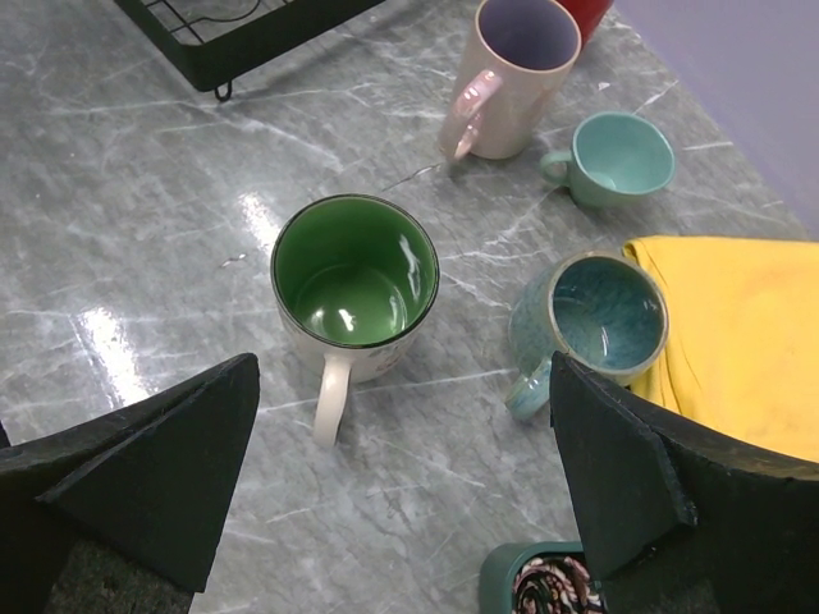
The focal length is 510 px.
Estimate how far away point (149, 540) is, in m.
0.090
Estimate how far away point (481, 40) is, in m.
0.377
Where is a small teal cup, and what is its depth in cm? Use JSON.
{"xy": [595, 307], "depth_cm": 42.6}
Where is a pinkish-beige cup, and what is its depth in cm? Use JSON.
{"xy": [521, 51], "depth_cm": 42.8}
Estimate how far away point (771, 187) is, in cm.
52.8
